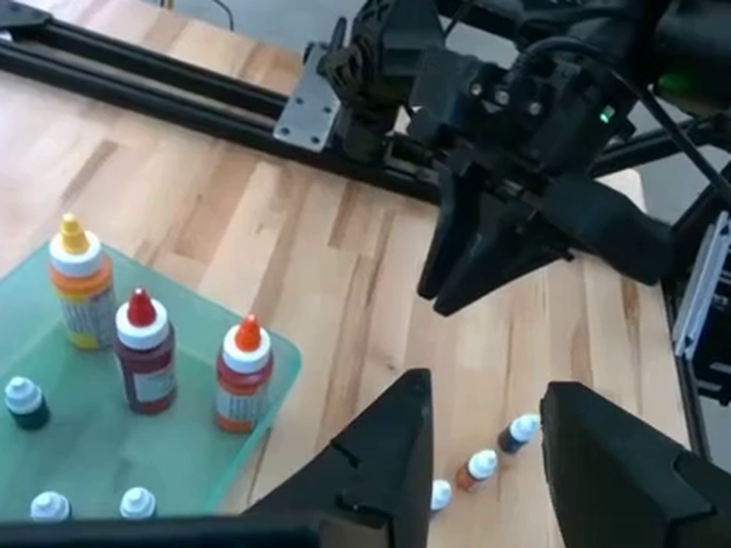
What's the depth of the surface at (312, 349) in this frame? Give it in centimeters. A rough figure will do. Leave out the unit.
48

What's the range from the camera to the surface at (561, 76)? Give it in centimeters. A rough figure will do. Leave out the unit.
29

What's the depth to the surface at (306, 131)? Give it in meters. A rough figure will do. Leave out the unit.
0.61

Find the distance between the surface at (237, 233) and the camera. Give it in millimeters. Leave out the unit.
539

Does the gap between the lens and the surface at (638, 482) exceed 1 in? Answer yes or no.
Yes

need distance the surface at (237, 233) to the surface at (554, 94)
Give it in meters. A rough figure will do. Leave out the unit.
0.33

